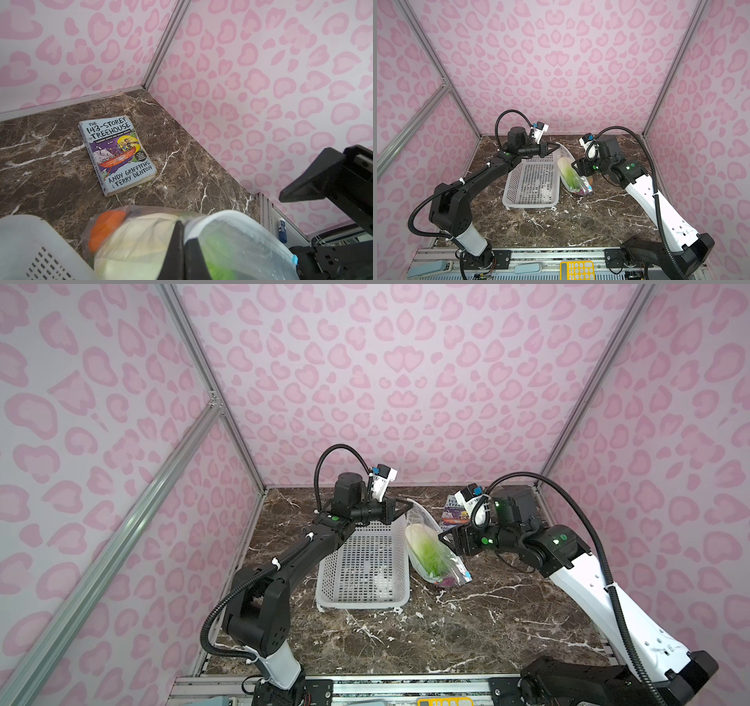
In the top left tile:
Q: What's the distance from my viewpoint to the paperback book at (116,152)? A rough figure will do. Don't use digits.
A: three hundred ninety-five millimetres
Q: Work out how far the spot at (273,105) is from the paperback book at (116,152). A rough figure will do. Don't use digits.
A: five hundred seventy millimetres
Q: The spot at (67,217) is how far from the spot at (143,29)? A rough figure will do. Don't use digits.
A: five hundred forty-one millimetres
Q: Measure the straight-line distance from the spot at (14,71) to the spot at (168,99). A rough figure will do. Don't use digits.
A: five hundred twenty-three millimetres
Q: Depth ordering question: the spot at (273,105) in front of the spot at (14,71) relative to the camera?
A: no
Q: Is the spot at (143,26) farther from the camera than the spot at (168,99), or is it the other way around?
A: the spot at (168,99)
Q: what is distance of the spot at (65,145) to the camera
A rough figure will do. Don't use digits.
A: three hundred sixty millimetres
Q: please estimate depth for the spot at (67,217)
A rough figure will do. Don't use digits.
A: two hundred eighty-four millimetres
